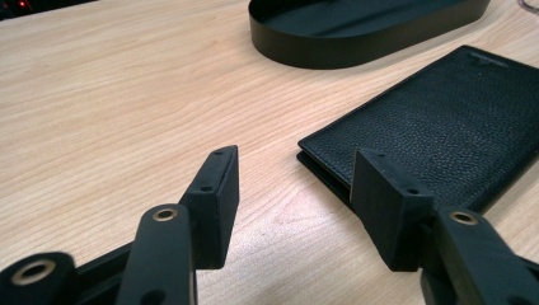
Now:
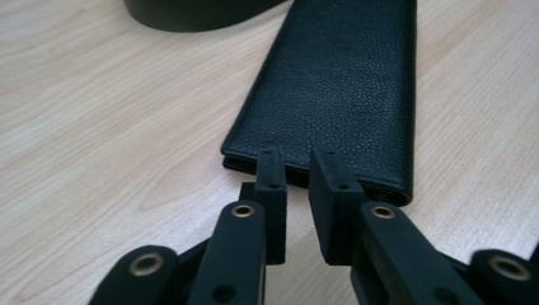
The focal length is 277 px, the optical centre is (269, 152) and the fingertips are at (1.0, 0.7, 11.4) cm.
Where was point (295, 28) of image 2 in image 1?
[423, 80]
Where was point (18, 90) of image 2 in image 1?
[167, 101]
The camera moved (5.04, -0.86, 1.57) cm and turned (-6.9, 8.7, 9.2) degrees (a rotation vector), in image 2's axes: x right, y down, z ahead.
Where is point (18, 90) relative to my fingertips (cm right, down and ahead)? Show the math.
In image 1: (167, 101)
Lens distortion: small
Corrected for the turn = (167, 101) rotated by (6.9, -8.7, -9.2) degrees = (102, 83)
Disparity in x = 102 − 18 = 84 px
Pixels from centre = 102 − 269 = -167 px
Depth = (focal length × move right − pixels from centre × move ahead) ÷ disparity = (277 × 5.04 − (-167) × 1.57) ÷ 84 = (1396.08 − (-262.19)) ÷ 84 = 1658.27 ÷ 84 = 19.7 cm
Right of the camera ≈ -18.1 cm
Down from the camera ≈ -4.5 cm
From the fingertips = (right, down, depth) − fingertips = (-18.1, -4.5, 19.7) − (1.0, 0.7, 11.4) = (-19.1, -5.2, 8.3) cm
If I closed now, would that point be between the fingertips? no
